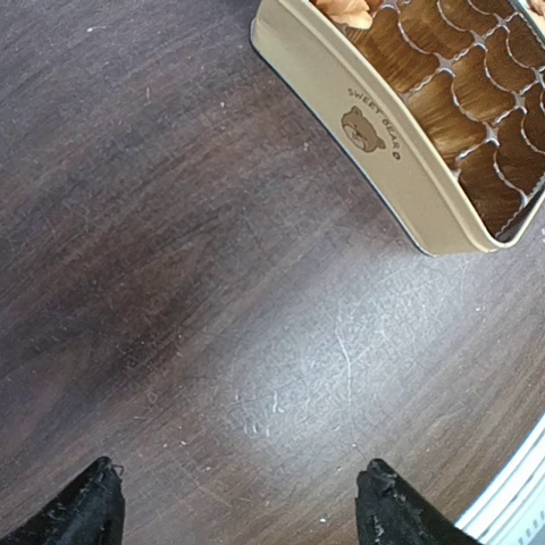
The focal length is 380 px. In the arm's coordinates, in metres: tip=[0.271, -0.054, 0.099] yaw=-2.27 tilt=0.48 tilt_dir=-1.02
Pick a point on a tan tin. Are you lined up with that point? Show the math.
Tan tin: pixel (449, 101)
Where the gripper would land: (209, 395)
Offset right in the picture ≈ 0.117 m
Offset up in the picture ≈ 0.150 m
Picture right, in the arm's axes = (cos(yaw), sin(yaw)) = (cos(-2.27), sin(-2.27)) = (-0.644, -0.765)
Picture up, in the arm's axes = (-sin(yaw), cos(yaw)) = (0.765, -0.644)
Move = offset right × picture right + offset up × picture up = 0.117 × (-0.644, -0.765) + 0.150 × (0.765, -0.644) = (0.039, -0.186) m
Target = tip + move = (0.271, -0.054) + (0.039, -0.186) = (0.310, -0.240) m
Distance to move = √(0.039² + (-0.186)²) = 0.190 m
Lined up (within 0.02 m)? 0.190 ≥ 0.02, so no
